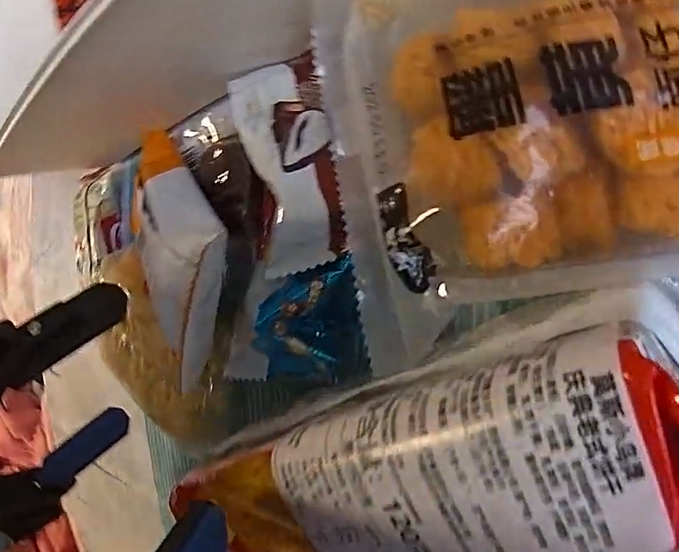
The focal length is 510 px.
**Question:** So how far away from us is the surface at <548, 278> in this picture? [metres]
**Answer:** 0.096 metres.

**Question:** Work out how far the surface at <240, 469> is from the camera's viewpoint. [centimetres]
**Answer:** 11.0 centimetres from the camera.

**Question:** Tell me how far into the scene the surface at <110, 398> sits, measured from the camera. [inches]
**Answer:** Maybe 11.7 inches.

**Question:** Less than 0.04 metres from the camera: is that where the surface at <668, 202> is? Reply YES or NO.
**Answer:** NO

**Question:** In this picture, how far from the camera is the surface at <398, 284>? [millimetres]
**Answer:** Close to 119 millimetres.

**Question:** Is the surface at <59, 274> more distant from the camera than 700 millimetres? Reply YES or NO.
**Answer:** NO

